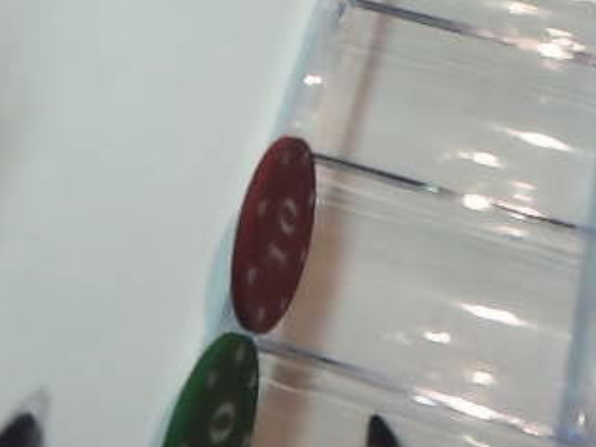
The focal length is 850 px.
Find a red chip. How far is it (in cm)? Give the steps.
Location: (280, 197)
Edge pixels: (254, 330), (293, 138)
Size in the image = √((293 - 254)² + (330 - 138)²) = 196 px
True size ≈ 3.6 cm
Distance from the camera = focal length × true size / size in the image = 850 × 3.6 / 196 = 15.6 cm
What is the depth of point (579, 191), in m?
0.191
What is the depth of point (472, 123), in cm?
19.8
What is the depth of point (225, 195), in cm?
19.2
